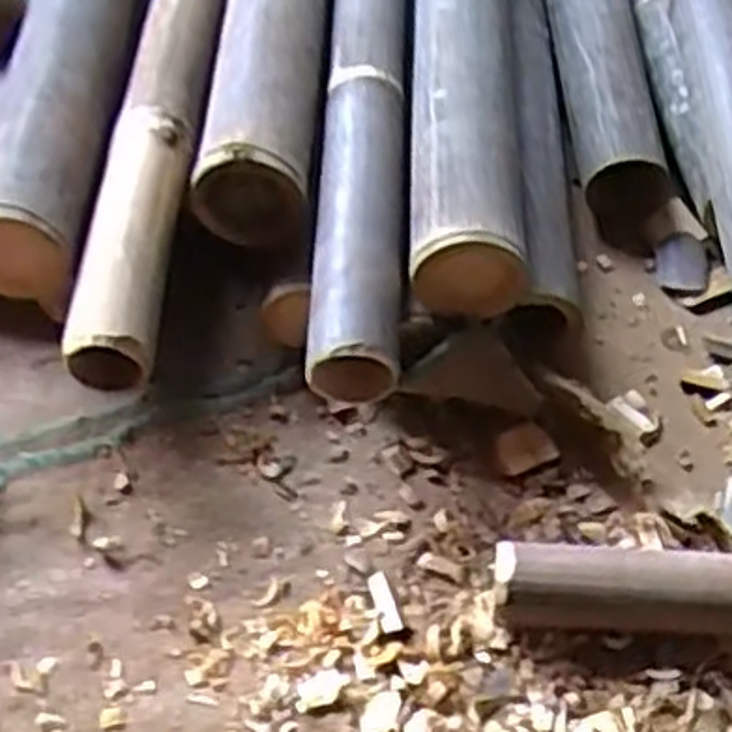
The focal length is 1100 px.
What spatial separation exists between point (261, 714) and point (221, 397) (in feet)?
0.779

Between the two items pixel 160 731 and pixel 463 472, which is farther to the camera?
pixel 463 472

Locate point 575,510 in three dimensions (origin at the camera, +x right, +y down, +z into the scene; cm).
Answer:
(14.6, 10.0, 75.0)

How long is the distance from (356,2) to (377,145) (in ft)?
0.459

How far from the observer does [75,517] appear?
0.757 m

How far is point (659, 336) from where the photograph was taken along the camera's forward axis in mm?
844

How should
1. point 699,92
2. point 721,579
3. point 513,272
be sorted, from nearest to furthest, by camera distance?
1. point 721,579
2. point 513,272
3. point 699,92

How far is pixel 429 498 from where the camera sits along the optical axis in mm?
761

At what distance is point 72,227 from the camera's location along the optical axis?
0.752 m

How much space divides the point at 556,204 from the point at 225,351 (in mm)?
271

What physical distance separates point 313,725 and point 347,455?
193 millimetres

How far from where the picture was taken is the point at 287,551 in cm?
74.2

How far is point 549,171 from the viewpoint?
853mm

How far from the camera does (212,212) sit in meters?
0.789

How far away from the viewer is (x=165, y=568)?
0.735 m

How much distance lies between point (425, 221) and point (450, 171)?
44 millimetres

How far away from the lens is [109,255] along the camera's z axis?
0.748m

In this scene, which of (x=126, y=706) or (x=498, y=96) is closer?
(x=126, y=706)

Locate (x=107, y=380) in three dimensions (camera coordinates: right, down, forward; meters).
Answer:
(-0.162, 0.010, 0.729)

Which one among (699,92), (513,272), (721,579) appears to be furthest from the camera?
(699,92)

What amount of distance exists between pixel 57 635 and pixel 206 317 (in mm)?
241

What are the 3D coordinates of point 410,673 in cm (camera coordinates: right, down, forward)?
(2.8, 19.2, 68.4)
